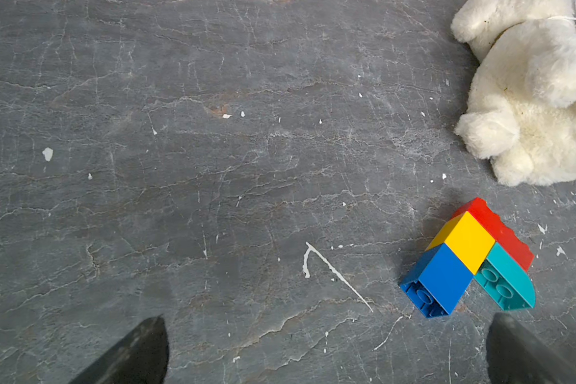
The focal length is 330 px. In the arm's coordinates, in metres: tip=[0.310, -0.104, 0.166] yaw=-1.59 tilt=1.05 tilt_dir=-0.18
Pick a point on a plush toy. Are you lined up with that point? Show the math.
Plush toy: at (555, 117)
Where the gripper would land if it went straight down: (265, 358)
Offset right in the picture ≈ 0.245 m
Offset up in the picture ≈ 0.180 m
Picture right, in the arm's axes = (cos(yaw), sin(yaw)) = (cos(-1.59), sin(-1.59)) = (-0.019, -1.000)
Picture up, in the arm's axes = (-sin(yaw), cos(yaw)) = (1.000, -0.019)
Move = offset right × picture right + offset up × picture up = 0.245 × (-0.019, -1.000) + 0.180 × (1.000, -0.019) = (0.175, -0.248) m
Target = tip + move = (0.310, -0.104) + (0.175, -0.248) = (0.485, -0.352) m
Distance to move = √(0.175² + (-0.248)²) = 0.304 m
Lined up (within 0.02 m)? 0.304 ≥ 0.02, so no
